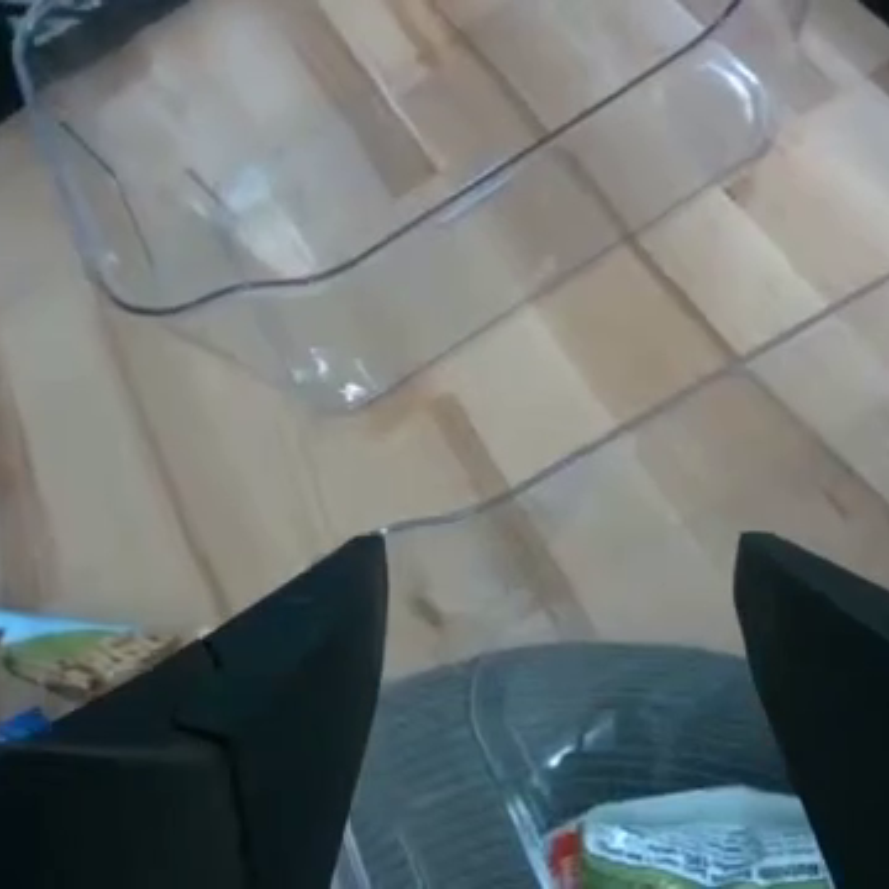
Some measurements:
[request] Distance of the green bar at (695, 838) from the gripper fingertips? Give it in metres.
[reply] Roughly 0.148 m.
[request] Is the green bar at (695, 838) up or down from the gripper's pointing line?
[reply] Down.
